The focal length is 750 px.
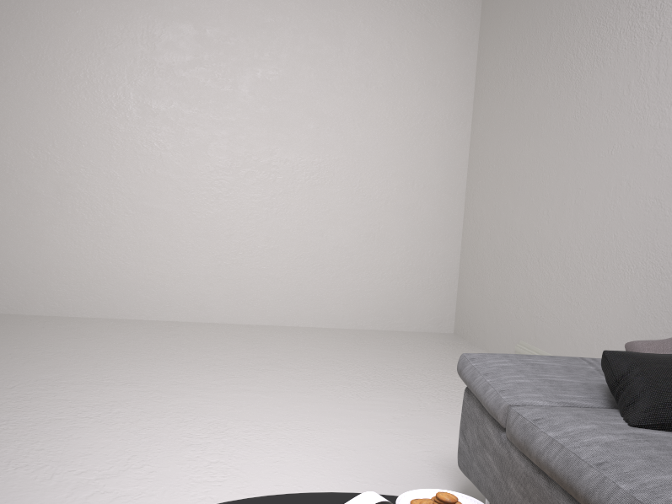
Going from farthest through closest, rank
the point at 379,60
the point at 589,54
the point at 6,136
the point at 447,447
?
the point at 379,60 > the point at 6,136 > the point at 589,54 > the point at 447,447

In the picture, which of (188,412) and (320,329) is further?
(320,329)

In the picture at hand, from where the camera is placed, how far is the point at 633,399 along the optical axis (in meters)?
2.01

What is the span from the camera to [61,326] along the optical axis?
505 centimetres

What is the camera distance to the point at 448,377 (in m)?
4.43

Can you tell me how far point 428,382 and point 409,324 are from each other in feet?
5.43

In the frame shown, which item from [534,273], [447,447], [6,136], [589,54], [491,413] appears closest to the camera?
[491,413]

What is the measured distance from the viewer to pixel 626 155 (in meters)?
3.70

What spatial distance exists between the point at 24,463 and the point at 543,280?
306cm

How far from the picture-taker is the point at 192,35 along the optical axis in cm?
543

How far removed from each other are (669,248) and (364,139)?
2.84 m

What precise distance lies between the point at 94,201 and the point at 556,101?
10.7 feet

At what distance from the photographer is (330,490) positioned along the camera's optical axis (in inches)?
101

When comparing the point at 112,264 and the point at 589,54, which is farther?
the point at 112,264

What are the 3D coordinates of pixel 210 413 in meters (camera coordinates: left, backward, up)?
(0.56, -3.35, -0.72)

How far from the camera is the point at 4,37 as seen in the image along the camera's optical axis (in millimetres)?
5205

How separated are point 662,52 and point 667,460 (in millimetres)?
2376

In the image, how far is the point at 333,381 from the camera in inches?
162

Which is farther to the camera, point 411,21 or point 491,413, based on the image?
point 411,21

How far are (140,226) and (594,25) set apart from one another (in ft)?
11.0

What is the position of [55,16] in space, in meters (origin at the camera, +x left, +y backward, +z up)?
(1.99, -5.25, 1.67)

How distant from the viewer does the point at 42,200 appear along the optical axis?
5338 mm

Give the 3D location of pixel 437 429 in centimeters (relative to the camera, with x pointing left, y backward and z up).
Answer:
(-46, -337, -80)
